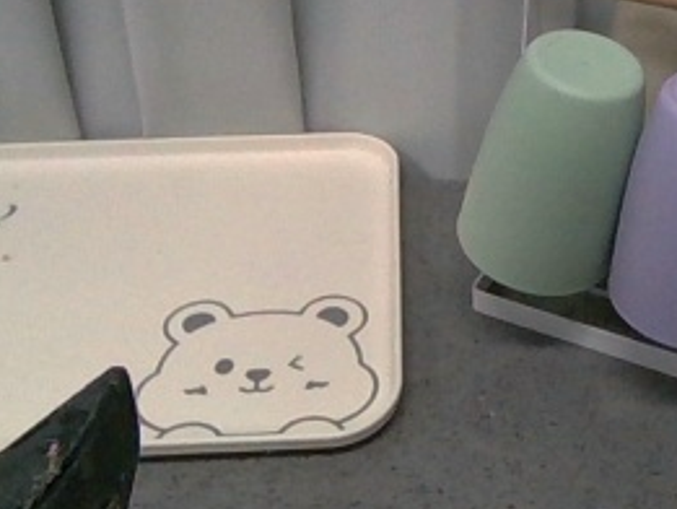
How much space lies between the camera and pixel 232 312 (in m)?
0.562

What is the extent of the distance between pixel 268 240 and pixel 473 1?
0.183m

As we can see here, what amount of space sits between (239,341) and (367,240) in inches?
4.17

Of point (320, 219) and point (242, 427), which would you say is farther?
point (320, 219)

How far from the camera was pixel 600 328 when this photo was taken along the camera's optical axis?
0.507m

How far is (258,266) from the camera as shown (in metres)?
0.592

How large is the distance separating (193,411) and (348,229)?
6.26 inches

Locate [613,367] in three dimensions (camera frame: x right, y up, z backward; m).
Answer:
(0.137, -0.056, -0.508)

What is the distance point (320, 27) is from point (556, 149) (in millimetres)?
254

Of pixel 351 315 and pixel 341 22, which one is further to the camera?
pixel 341 22

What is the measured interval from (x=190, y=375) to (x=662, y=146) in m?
0.256

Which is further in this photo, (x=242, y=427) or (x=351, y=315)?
(x=351, y=315)

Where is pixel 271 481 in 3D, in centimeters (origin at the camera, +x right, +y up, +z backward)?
(-2.8, -9.8, -46.8)

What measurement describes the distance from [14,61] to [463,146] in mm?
281

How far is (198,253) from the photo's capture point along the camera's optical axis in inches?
23.92

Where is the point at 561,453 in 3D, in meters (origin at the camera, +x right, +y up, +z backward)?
(0.101, -0.089, -0.467)

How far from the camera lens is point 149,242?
0.618 meters

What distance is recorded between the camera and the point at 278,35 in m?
0.642

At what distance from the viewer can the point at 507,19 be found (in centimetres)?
59.0

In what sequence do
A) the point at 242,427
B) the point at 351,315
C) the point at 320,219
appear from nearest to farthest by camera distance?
the point at 242,427, the point at 351,315, the point at 320,219

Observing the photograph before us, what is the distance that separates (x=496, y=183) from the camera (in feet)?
1.510

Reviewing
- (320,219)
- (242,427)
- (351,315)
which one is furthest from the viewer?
(320,219)

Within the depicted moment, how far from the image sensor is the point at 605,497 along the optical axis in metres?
0.445
